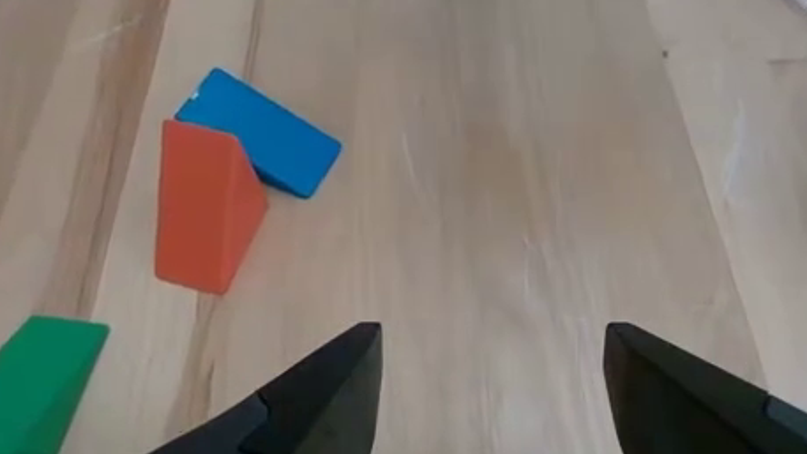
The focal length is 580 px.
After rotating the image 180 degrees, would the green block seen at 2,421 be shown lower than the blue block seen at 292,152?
no
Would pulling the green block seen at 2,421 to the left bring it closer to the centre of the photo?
no
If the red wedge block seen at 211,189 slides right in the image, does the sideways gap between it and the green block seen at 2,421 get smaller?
no
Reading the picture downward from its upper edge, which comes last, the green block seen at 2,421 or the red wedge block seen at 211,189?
the green block
